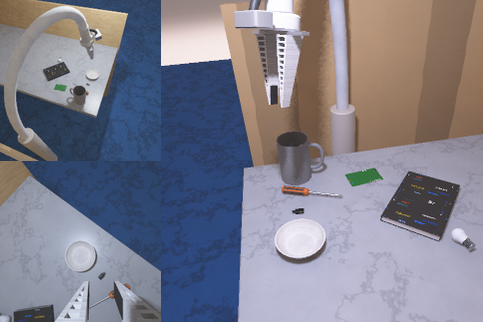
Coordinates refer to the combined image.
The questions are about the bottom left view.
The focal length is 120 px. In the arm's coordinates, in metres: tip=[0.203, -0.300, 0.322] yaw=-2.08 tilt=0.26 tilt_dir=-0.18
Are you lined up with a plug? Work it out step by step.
Plug: at (102, 275)
Where the gripper would land: (102, 271)
Offset right in the picture ~ -0.001 m
Offset up in the picture ~ -0.013 m
Picture right, in the arm's axes = (cos(yaw), sin(yaw)) = (cos(-2.08), sin(-2.08)) = (-0.487, -0.873)
Picture up, in the arm's axes = (-sin(yaw), cos(yaw)) = (0.873, -0.487)
Move = offset right * picture right + offset up * picture up = -0.001 * (-0.487, -0.873) + (-0.013) * (0.873, -0.487) = (-0.011, 0.007) m
Goal = tip + move = (0.203, -0.300) + (-0.011, 0.007) = (0.192, -0.293) m
Length of the move = sqrt((-0.011)**2 + 0.007**2) = 0.013 m
Lined up (within 0.02 m)? 0.013 < 0.02, so yes
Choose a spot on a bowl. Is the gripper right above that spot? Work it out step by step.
Bowl: at (80, 256)
Where the gripper would land: (102, 271)
Offset right in the picture ~ -0.074 m
Offset up in the picture ~ 0.051 m
Picture right, in the arm's axes = (cos(yaw), sin(yaw)) = (cos(-2.08), sin(-2.08)) = (-0.487, -0.873)
Picture up, in the arm's axes = (-sin(yaw), cos(yaw)) = (0.873, -0.487)
Move = offset right * picture right + offset up * picture up = -0.074 * (-0.487, -0.873) + 0.051 * (0.873, -0.487) = (0.081, 0.040) m
Goal = tip + move = (0.203, -0.300) + (0.081, 0.040) = (0.284, -0.260) m
Length of the move = sqrt(0.081**2 + 0.040**2) = 0.090 m
Lined up (within 0.02 m)? 0.090 >= 0.02, so no
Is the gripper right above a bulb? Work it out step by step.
Bulb: at (2, 317)
Where the gripper would land: (102, 271)
Offset right in the picture ~ -0.315 m
Offset up in the picture ~ -0.141 m
Picture right, in the arm's axes = (cos(yaw), sin(yaw)) = (cos(-2.08), sin(-2.08)) = (-0.487, -0.873)
Picture up, in the arm's axes = (-sin(yaw), cos(yaw)) = (0.873, -0.487)
Move = offset right * picture right + offset up * picture up = -0.315 * (-0.487, -0.873) + (-0.141) * (0.873, -0.487) = (0.030, 0.344) m
Goal = tip + move = (0.203, -0.300) + (0.030, 0.344) = (0.233, 0.044) m
Length of the move = sqrt(0.030**2 + 0.344**2) = 0.345 m
Lined up (within 0.02 m)? 0.345 >= 0.02, so no
